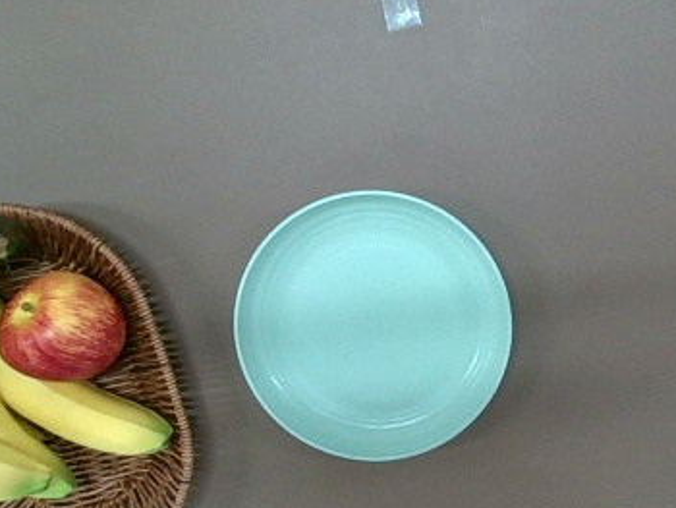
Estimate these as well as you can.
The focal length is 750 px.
Would a sleeve tailored to the plate located at column 371, row 298 be too loose on the apple located at column 62, row 327?
yes
If you convert top-origin pixel y to y-up coordinates using y' = height - y, which has the smaller y', the apple located at column 62, row 327 or the small pale scrap located at column 400, row 8?
the apple
Would it be wrong to call the apple located at column 62, row 327 the smaller one compared with the plate located at column 371, row 298?
no
In top-left-origin pixel coordinates, would checking whether the y of the small pale scrap located at column 400, row 8 exceeds the y of the apple located at column 62, row 327 return true?
no
If the apple located at column 62, row 327 swapped spots with whatever lies at the centre of the frame, would the centre item head right or left?
left
To spot the basket located at column 126, row 501 near the end of an edge-to-edge sweep of the photo, should the sweep begin at the right or left edge?
right
